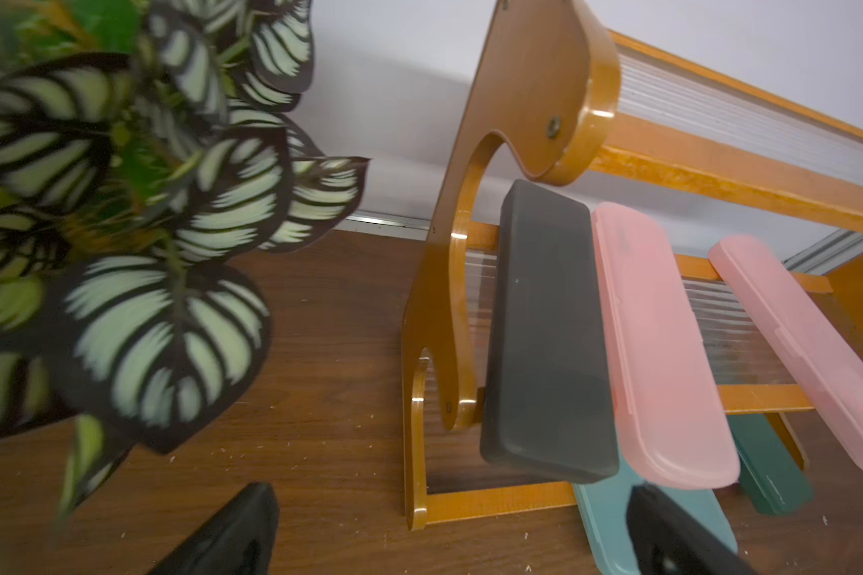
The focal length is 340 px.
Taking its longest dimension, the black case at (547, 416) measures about 19.3 centimeters.
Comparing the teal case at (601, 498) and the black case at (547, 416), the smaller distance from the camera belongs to the black case.
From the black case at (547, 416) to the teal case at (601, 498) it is 19.2 centimeters.
